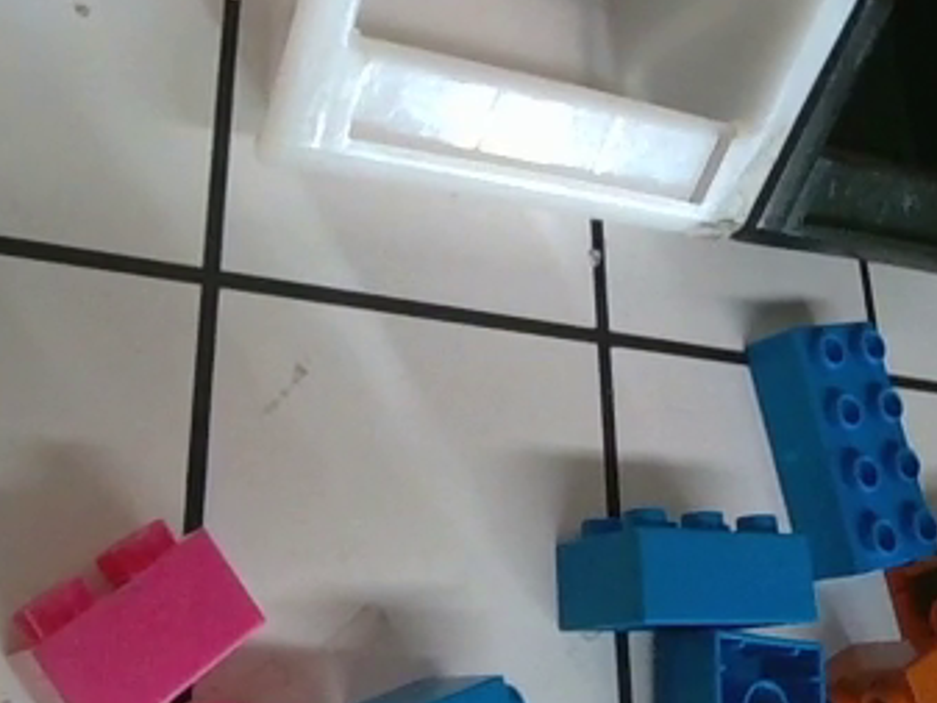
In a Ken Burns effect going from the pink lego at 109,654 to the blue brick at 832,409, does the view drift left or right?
Right

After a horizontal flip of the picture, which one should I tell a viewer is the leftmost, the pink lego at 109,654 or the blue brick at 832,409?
The blue brick

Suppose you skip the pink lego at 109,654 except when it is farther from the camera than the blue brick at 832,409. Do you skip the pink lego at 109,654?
Yes

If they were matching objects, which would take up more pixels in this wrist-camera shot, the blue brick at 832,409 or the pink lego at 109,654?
The pink lego

